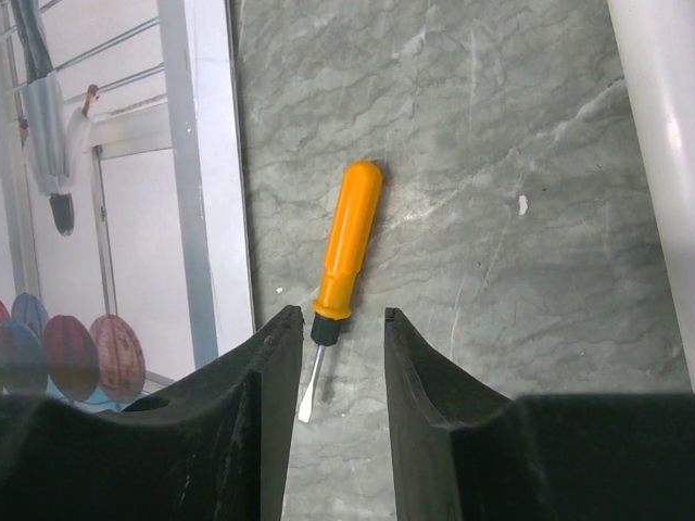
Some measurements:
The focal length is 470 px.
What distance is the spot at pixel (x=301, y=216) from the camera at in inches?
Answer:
Roughly 9.5 inches.
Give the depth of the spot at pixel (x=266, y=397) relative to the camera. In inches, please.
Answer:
Roughly 3.6 inches.
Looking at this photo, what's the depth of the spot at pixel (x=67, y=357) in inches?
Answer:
Roughly 13.2 inches.
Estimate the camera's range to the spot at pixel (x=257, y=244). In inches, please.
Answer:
Roughly 10.0 inches.
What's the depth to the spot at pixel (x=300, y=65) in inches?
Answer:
Roughly 9.0 inches.
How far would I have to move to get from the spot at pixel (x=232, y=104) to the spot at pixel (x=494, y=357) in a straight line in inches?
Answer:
Roughly 7.1 inches.
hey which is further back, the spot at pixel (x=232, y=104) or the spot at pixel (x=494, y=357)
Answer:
The spot at pixel (x=232, y=104).
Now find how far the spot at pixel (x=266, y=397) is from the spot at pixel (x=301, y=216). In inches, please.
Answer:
Roughly 6.1 inches.
